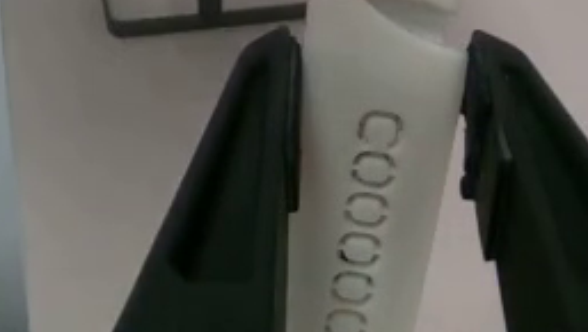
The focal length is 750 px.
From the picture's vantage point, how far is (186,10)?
371 mm

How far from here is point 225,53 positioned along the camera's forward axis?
14.30 inches

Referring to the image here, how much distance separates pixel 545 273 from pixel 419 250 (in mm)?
48

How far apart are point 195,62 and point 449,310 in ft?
0.536

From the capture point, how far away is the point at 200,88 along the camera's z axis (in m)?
0.354

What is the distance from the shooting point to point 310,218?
0.410 ft

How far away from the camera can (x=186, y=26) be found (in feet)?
1.201

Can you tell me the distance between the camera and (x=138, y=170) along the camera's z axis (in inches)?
13.07

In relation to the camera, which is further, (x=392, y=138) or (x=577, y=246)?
(x=392, y=138)

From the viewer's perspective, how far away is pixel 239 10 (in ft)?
1.205

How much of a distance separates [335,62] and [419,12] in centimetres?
1.4

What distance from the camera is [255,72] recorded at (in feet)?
0.361

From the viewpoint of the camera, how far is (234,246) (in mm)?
86

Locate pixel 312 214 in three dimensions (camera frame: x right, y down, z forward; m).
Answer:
(0.003, 0.008, 0.124)

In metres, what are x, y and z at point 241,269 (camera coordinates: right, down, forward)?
(-0.006, 0.011, 0.084)

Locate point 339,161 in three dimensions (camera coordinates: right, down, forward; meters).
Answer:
(0.007, -0.001, 0.118)

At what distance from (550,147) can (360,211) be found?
3.6 centimetres
